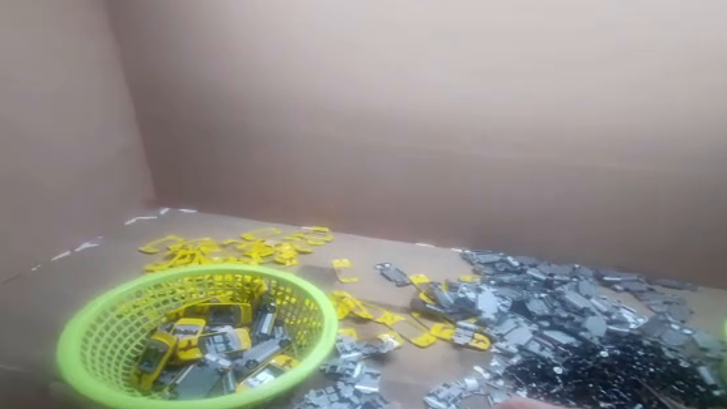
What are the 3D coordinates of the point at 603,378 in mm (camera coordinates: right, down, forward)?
(248, 236, 385)

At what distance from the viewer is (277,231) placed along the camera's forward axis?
2.280ft

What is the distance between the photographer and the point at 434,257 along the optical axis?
0.648 meters

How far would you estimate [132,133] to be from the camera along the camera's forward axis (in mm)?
680

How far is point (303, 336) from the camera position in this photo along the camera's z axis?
0.409 metres

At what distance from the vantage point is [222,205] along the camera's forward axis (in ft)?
2.422

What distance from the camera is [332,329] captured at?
33.9 centimetres

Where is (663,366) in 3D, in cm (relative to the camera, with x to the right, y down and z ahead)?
(32.9, 23.3, 41.5)

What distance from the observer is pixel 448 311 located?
0.482 meters

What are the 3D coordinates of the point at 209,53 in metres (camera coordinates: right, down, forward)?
(-0.217, -0.273, 0.655)

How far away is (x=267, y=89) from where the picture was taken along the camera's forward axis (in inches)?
25.95

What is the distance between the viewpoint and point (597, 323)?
0.462 m
